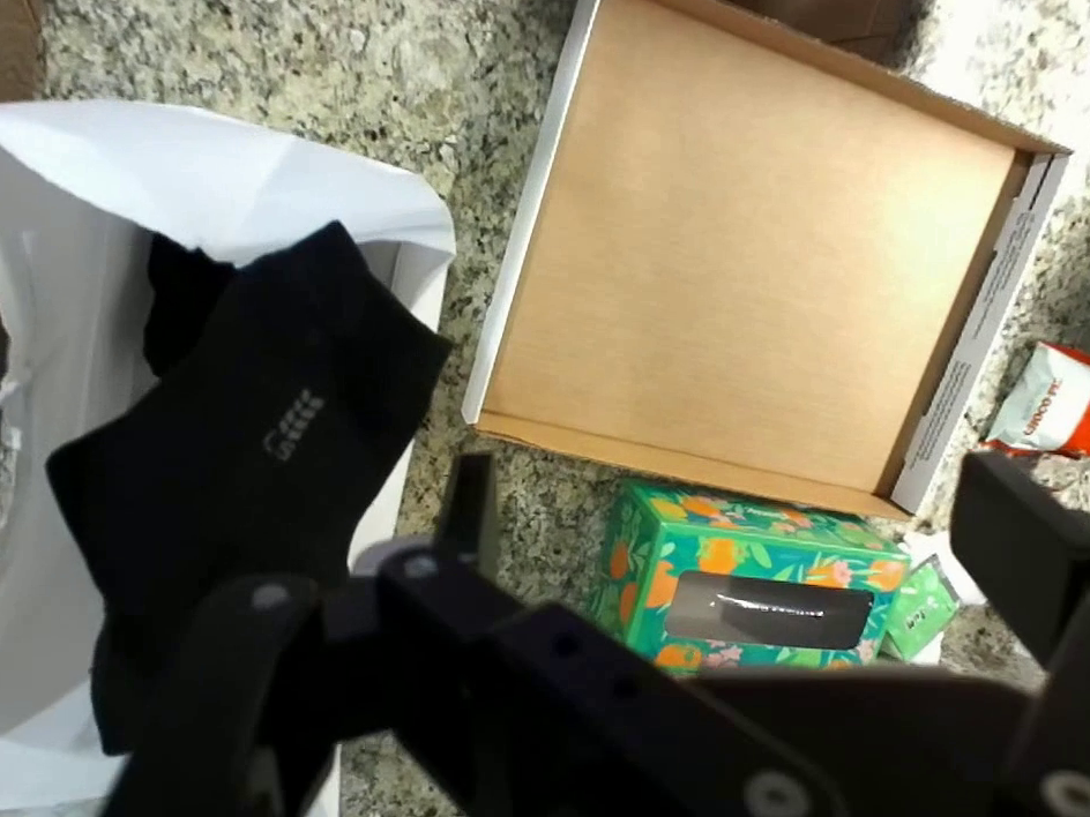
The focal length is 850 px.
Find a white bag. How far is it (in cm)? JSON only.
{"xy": [88, 173], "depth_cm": 23.9}
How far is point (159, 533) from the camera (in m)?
0.25
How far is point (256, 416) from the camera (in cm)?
25.2
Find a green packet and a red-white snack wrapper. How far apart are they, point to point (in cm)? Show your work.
Green packet: pixel (924, 606), depth: about 75.5 cm
Red-white snack wrapper: pixel (1062, 410), depth: about 72.6 cm
Gap in the image plane: about 20.5 cm
Depth gap = 75.5 - 72.6 = 2.9 cm
Total distance = sqrt(gap in the image plane^2 + depth gap^2) = sqrt(20.5^2 + 2.9^2) = 20.7 cm
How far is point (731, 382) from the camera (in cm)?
68.6
